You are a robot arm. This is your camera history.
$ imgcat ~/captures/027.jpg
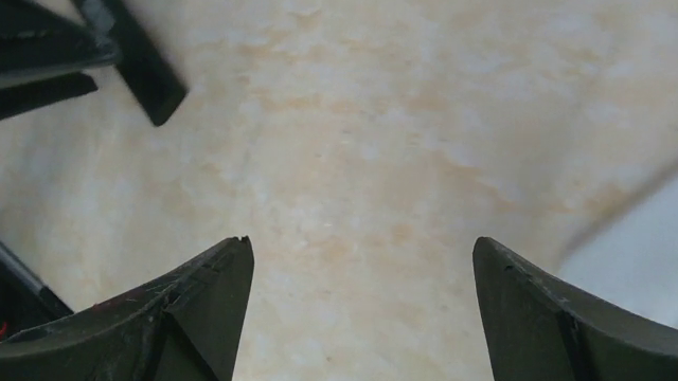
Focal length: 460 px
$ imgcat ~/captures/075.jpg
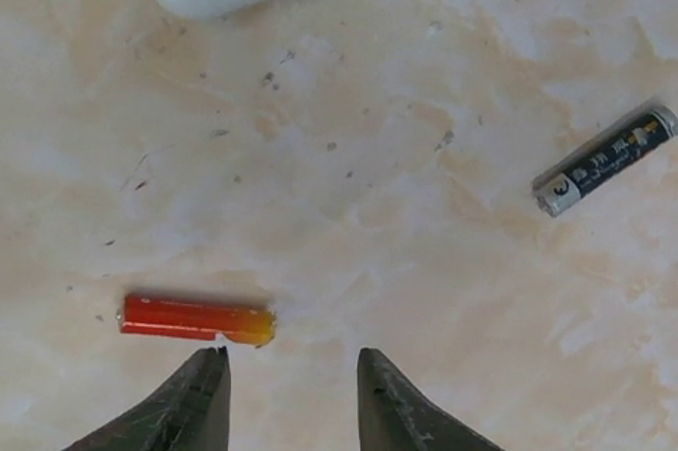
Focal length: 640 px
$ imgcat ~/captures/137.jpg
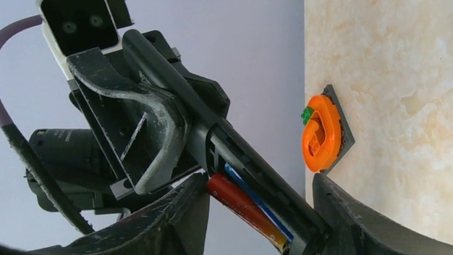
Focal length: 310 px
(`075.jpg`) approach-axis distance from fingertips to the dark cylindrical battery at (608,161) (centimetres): 6
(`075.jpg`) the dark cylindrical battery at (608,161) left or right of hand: right
